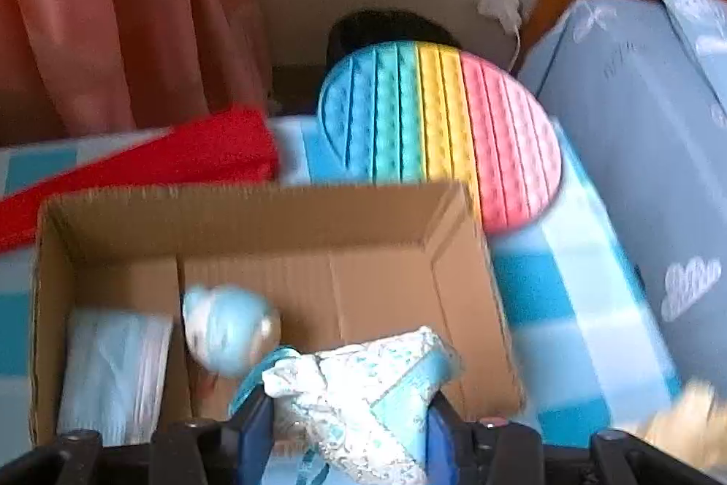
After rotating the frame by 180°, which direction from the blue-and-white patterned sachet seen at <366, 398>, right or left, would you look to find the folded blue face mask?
right
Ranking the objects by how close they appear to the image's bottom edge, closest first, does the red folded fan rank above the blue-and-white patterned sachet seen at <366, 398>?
no
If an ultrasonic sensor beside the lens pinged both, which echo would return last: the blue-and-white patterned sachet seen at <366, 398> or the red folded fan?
the red folded fan
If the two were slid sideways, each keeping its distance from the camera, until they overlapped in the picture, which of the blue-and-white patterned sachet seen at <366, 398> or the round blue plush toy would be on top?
the blue-and-white patterned sachet
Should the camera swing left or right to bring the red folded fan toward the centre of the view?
left
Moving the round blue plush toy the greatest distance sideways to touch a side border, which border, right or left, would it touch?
right
